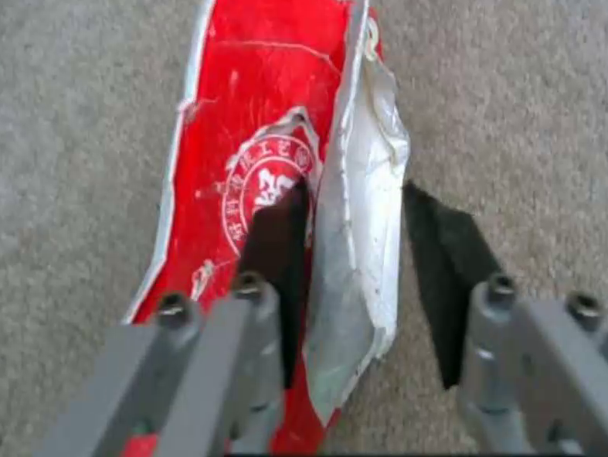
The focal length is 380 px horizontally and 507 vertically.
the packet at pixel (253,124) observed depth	143 mm.
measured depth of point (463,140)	174 mm.
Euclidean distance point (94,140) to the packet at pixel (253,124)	74 mm.
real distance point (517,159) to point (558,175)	21 mm.
